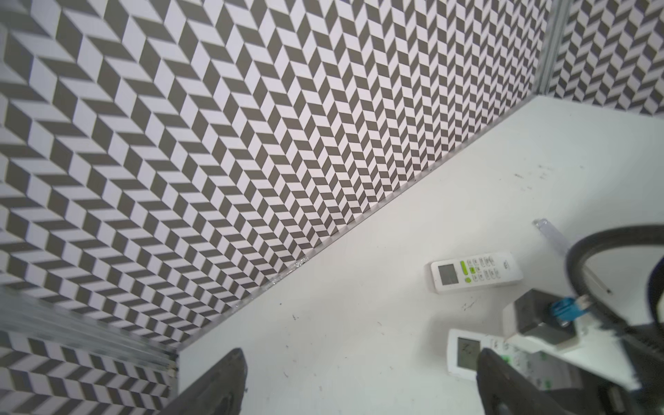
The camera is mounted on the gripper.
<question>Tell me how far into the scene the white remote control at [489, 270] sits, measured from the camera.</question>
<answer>39.9 cm.</answer>
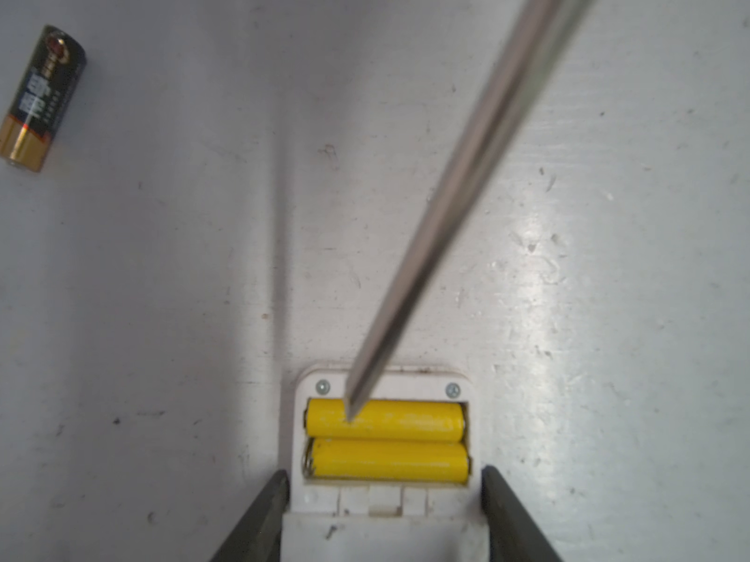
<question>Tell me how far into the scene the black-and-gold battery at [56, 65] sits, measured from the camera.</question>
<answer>10.2 cm.</answer>
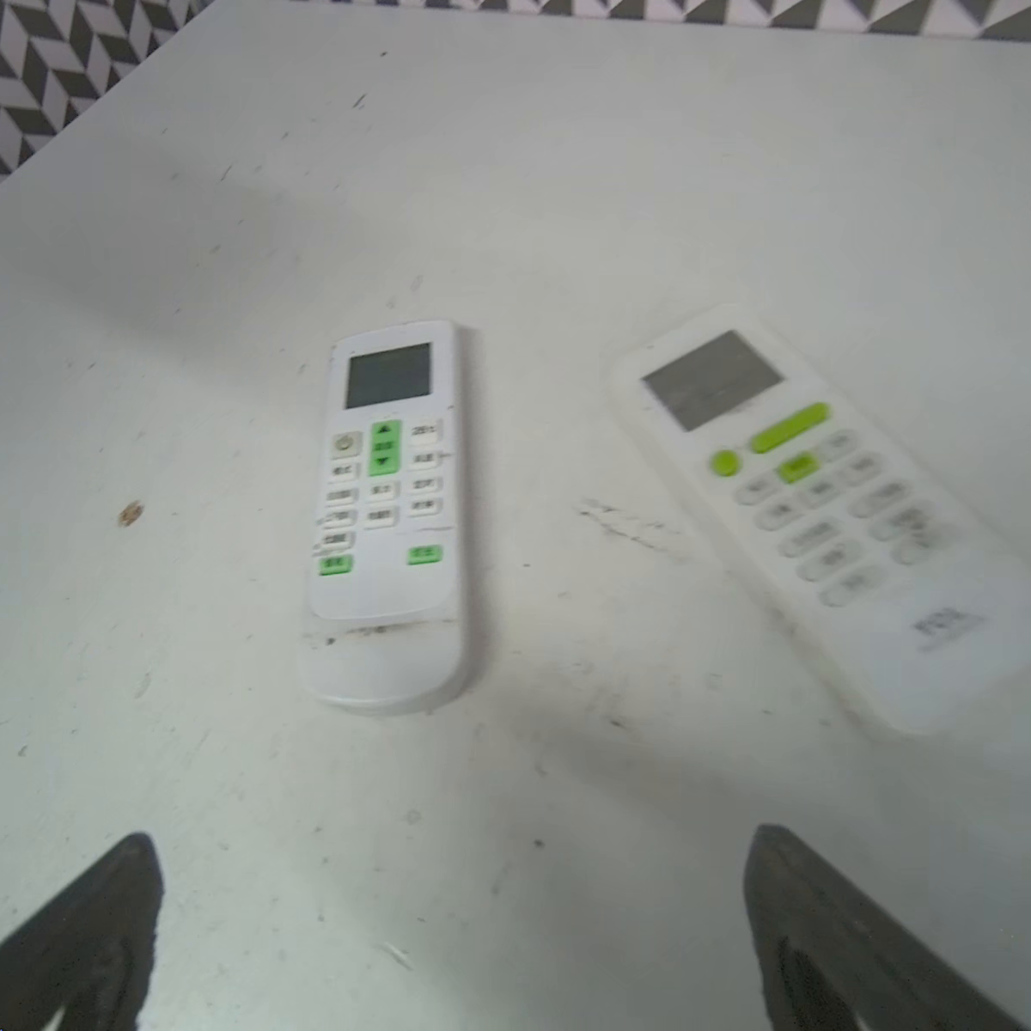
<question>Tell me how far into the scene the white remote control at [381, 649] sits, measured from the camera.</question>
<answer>17.8 cm.</answer>
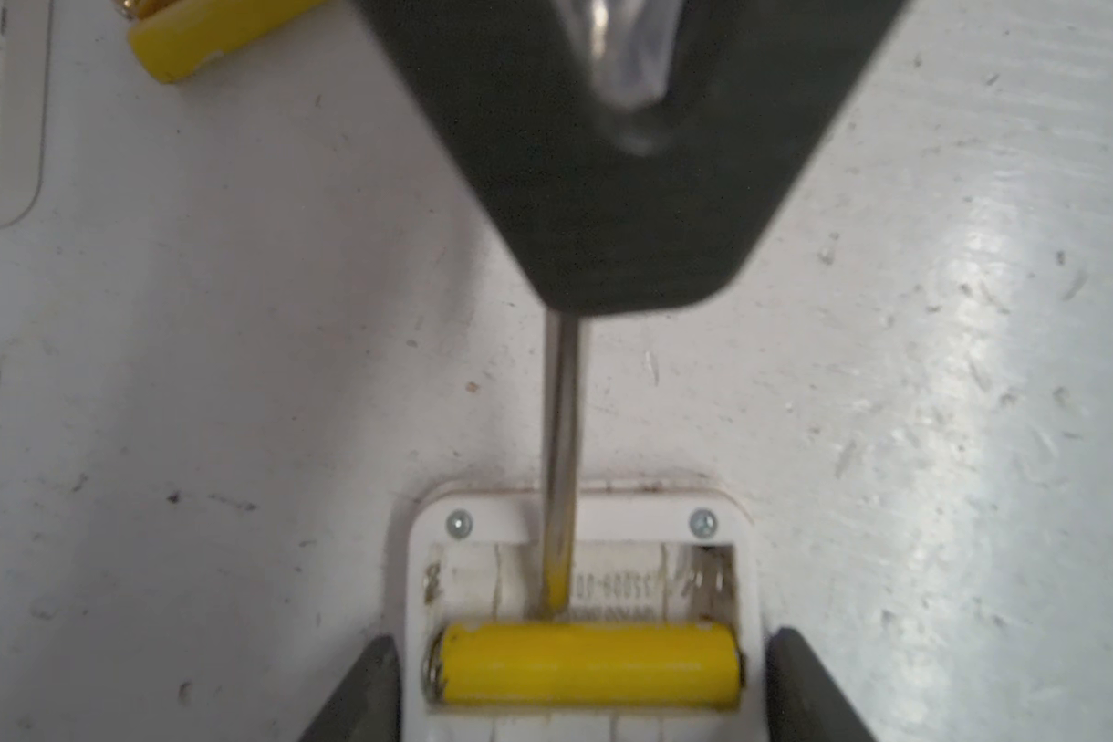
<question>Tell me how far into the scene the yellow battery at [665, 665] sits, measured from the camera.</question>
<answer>8.6 cm.</answer>
